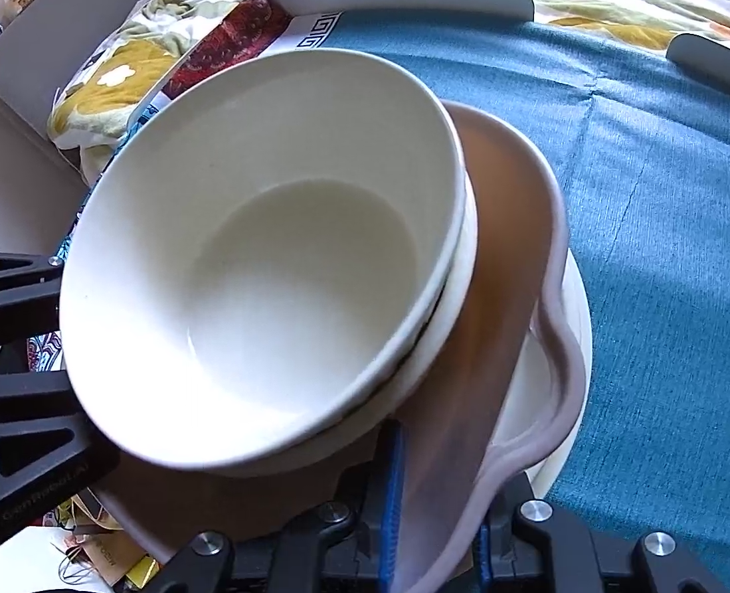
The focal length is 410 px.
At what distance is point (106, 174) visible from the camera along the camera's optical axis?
0.11 meters

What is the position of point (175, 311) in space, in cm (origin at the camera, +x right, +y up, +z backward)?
(-6.7, -0.4, -13.4)

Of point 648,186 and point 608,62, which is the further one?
point 608,62

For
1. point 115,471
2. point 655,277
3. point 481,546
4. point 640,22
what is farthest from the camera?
point 640,22

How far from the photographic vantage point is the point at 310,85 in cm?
11.9

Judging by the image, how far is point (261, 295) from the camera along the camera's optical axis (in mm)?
135

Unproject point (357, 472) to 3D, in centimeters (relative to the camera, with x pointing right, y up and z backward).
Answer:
(-0.3, -4.1, -9.0)

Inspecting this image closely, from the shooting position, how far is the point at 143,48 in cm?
66.2

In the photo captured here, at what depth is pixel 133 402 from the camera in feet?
0.31

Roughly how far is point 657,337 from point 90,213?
220 mm

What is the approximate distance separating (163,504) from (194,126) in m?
0.12

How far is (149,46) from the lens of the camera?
0.67 m

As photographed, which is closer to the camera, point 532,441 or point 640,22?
point 532,441

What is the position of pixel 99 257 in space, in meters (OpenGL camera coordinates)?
(-0.084, 0.014, -0.108)

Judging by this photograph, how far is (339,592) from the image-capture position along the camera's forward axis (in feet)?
0.21

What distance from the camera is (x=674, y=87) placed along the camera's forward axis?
187 mm

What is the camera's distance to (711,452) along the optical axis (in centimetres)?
11.5

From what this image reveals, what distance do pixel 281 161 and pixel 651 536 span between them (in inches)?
6.12

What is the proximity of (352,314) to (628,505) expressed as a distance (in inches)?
5.10

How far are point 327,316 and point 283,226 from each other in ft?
0.13

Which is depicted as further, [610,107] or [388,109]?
[610,107]

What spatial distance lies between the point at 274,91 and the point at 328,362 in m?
0.09

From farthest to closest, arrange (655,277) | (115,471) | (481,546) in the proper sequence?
1. (655,277)
2. (115,471)
3. (481,546)
